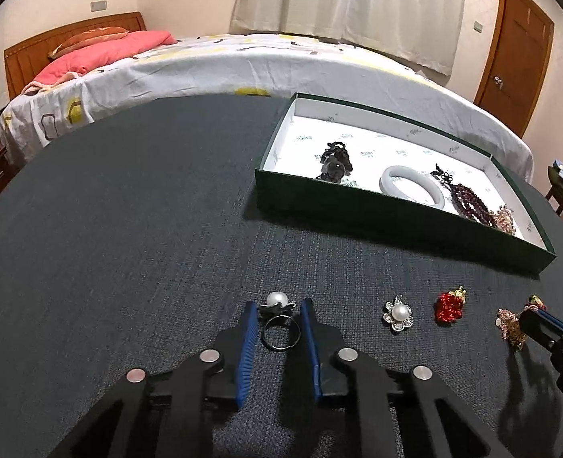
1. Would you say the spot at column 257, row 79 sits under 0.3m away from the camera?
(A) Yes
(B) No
(B) No
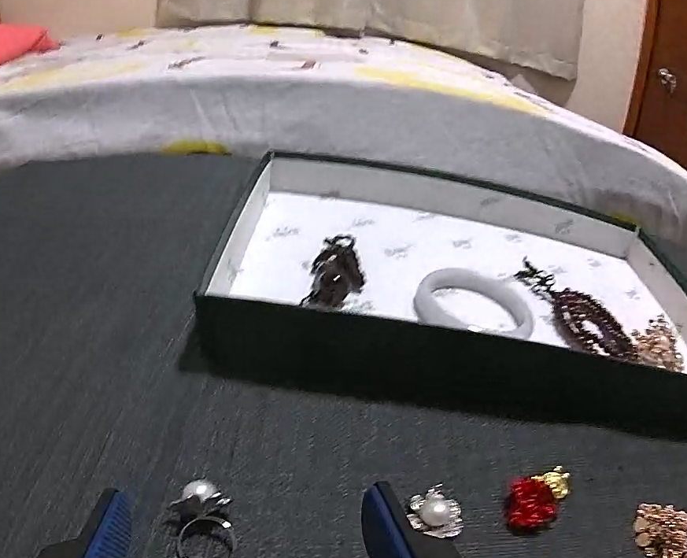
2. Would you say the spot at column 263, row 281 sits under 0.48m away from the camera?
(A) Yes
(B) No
(A) Yes
